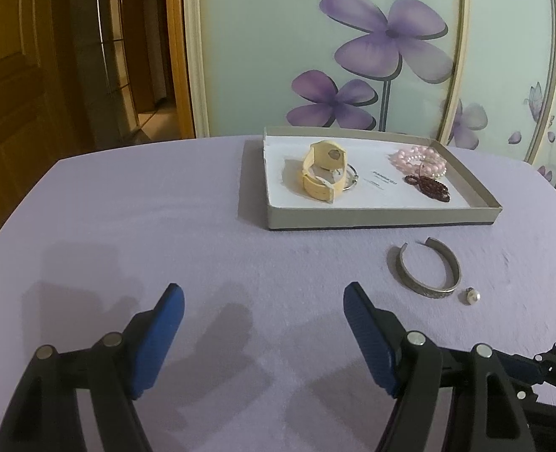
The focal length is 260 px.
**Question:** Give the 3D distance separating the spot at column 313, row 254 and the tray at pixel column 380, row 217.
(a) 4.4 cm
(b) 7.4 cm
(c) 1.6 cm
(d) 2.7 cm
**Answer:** b

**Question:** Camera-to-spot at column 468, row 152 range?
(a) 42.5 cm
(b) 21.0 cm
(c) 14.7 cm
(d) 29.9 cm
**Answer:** a

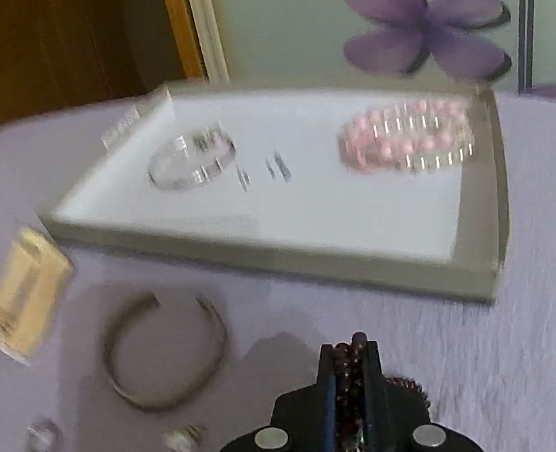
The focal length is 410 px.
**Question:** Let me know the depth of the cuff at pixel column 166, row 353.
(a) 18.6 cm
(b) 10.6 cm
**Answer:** a

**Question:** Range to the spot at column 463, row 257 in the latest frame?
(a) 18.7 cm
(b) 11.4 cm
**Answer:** a

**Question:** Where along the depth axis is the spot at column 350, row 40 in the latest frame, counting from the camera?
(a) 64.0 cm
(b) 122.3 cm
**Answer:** a

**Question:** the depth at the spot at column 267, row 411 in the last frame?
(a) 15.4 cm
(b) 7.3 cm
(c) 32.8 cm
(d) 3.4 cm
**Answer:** a

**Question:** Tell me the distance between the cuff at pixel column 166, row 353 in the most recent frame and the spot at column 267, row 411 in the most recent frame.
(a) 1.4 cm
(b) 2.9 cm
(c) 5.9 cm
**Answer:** c

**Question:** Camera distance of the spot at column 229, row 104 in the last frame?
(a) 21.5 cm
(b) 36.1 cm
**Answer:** b

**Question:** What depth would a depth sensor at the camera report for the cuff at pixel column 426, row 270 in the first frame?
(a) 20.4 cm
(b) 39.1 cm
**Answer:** a

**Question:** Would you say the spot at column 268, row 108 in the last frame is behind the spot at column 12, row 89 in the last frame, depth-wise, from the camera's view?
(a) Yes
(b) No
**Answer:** b

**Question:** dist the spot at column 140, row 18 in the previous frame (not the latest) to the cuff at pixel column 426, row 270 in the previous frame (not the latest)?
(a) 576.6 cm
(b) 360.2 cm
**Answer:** b

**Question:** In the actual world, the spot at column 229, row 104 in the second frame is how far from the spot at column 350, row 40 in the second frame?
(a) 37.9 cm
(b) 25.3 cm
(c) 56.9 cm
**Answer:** a

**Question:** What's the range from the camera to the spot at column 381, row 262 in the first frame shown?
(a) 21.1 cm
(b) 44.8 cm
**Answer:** a

